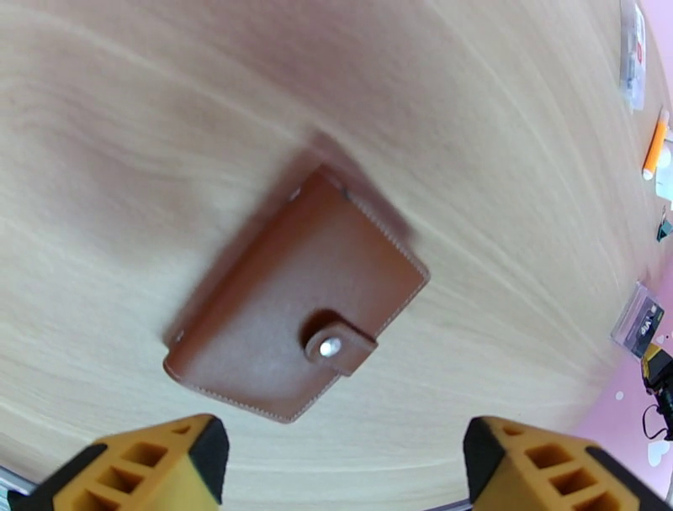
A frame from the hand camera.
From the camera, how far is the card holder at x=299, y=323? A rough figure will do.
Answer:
around 14 centimetres
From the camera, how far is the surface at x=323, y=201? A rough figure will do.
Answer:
around 12 centimetres
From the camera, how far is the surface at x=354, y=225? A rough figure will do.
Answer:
around 13 centimetres
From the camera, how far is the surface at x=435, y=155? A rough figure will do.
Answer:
around 16 centimetres
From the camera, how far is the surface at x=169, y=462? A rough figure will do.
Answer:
around 6 centimetres
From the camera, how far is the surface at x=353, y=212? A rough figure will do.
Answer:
around 13 centimetres
